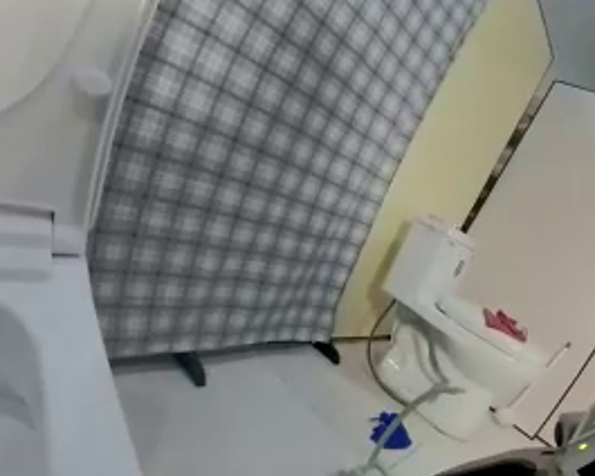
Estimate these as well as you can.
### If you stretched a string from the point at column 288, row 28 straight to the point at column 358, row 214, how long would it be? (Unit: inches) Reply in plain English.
Measured point to point, the point at column 288, row 28 and the point at column 358, row 214 are 22.6 in apart.

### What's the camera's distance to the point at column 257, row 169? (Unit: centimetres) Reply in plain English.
The estimated depth of the point at column 257, row 169 from the camera is 82.8 cm.

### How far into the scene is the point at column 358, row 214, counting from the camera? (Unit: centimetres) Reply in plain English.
Relative to the camera, the point at column 358, row 214 sits at a depth of 109.6 cm.

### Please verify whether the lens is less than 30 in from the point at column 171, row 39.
Yes

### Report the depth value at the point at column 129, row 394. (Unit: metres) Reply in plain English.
The camera is separated from the point at column 129, row 394 by 0.743 m.

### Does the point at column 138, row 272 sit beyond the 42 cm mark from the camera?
Yes

